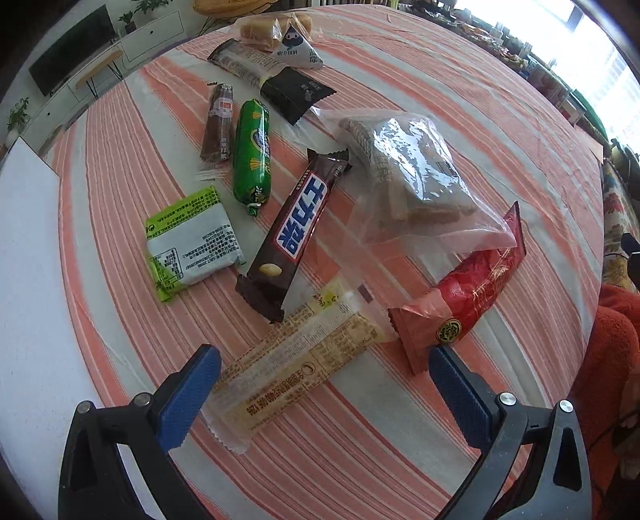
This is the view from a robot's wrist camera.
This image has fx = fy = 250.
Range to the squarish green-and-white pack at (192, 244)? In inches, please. ~5.2 inches
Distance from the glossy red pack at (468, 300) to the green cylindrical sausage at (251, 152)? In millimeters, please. ~158 millimeters
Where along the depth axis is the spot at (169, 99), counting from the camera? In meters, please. ~0.188 meters
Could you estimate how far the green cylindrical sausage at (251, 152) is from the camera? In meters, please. ~0.143 meters
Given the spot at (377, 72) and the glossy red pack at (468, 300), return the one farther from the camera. the spot at (377, 72)
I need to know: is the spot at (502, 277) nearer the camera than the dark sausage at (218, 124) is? yes
